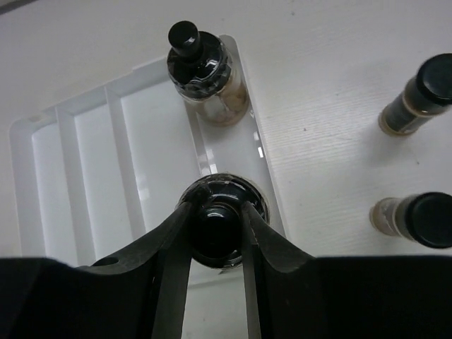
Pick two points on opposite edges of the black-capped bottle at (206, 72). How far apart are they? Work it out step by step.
Physical span ≈ 5.8 cm
Opposite edges: (176, 88), (232, 59)
Apparent span = √((232 − 176)² + (88 − 59)²) = 63 px
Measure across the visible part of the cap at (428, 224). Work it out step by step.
Physical span ≈ 3.8 cm
Opposite edges: (428, 193), (428, 246)
Apparent span = 246 − 193 = 53 px
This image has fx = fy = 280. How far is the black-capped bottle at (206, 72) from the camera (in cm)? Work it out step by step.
Distance = focal length × physical span ÷ apparent span = 280 × 5.8 ÷ 63 = 25.8 cm
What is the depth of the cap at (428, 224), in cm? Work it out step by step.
Distance = focal length × physical span ÷ apparent span = 280 × 3.8 ÷ 53 = 20.1 cm
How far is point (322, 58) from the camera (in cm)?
33.6
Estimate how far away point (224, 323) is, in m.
0.317
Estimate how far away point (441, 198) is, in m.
0.196
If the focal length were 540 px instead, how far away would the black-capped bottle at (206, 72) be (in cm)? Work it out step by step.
Distance = focal length × physical span ÷ apparent span = 540 × 5.8 ÷ 63 = 49.7 cm
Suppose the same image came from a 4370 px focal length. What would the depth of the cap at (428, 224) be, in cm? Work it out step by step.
Distance = focal length × physical span ÷ apparent span = 4370 × 3.8 ÷ 53 = 313.3 cm
